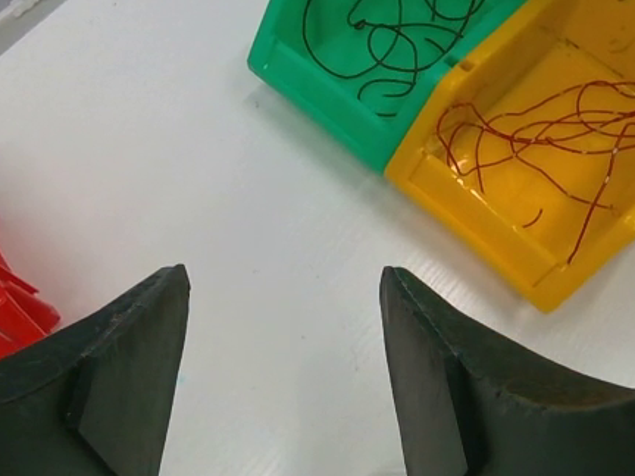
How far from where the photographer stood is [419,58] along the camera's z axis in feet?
1.307

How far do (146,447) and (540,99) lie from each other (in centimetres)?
34.7

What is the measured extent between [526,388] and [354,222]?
28.9 centimetres

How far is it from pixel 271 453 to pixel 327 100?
8.07 inches

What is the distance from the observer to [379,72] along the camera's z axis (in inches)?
15.63

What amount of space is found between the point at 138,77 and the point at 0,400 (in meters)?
0.387

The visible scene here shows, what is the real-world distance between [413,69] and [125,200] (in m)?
0.215

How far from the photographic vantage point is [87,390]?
8.3 centimetres

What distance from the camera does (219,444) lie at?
317 mm

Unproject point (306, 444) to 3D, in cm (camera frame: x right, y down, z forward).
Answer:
(-0.6, 11.1, 31.4)

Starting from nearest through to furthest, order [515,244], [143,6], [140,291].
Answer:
1. [140,291]
2. [515,244]
3. [143,6]

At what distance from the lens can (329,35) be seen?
1.315ft

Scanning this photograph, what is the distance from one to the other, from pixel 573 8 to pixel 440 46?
0.087 m

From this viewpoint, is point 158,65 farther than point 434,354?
Yes

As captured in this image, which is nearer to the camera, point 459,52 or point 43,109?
point 459,52

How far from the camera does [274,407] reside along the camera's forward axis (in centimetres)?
32.2

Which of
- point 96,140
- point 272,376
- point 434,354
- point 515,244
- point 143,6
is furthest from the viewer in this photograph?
point 143,6

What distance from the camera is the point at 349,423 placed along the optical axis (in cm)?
31.7

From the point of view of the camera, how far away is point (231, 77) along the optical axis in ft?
1.343

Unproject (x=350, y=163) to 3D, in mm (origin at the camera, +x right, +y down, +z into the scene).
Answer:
(22, -49, 376)

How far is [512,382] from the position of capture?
0.076 meters

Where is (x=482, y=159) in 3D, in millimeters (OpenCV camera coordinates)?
(105, -50, 364)

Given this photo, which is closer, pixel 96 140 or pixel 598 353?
pixel 598 353
